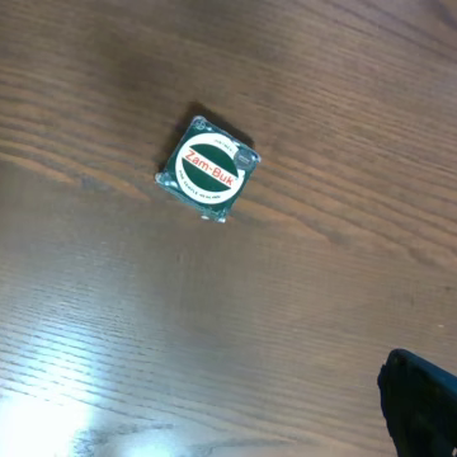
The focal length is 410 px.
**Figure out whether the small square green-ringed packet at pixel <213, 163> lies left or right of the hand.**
right

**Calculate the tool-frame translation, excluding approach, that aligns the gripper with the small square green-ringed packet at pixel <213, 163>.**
right by 2.8 cm, down by 2.4 cm

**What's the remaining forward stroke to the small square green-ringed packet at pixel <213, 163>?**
24.4 cm

